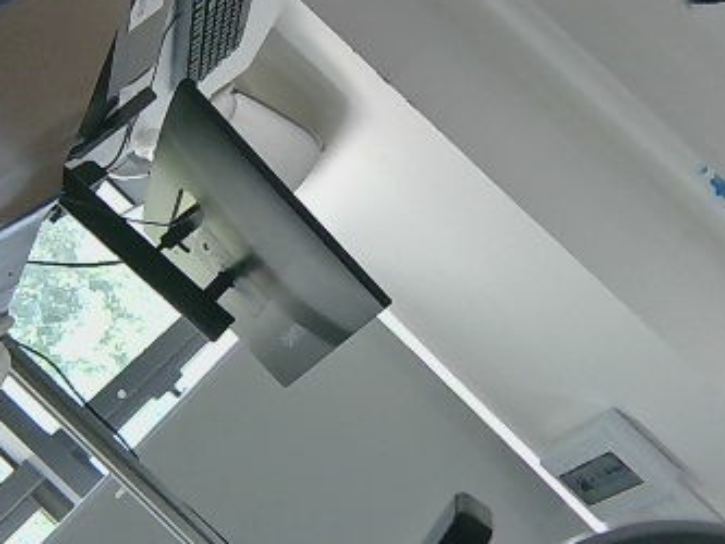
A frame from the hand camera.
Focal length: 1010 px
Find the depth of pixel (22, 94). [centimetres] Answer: ~81.9 centimetres
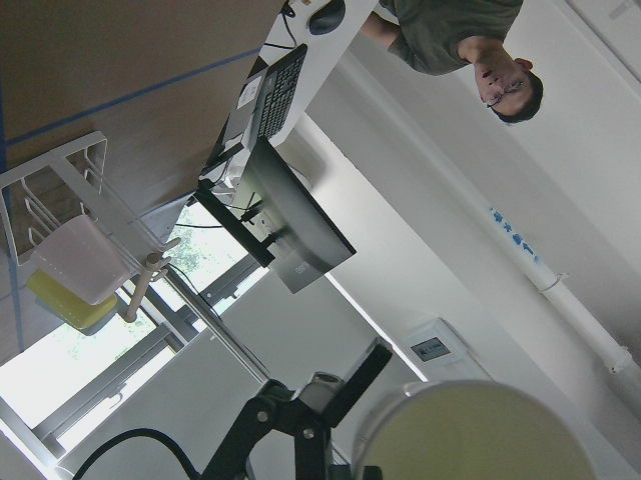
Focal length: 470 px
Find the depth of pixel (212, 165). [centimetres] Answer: ~119.2 centimetres
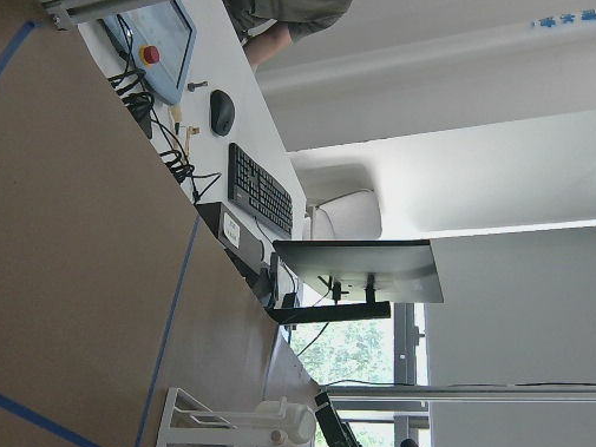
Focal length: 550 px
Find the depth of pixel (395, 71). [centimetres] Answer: ~250.6 centimetres
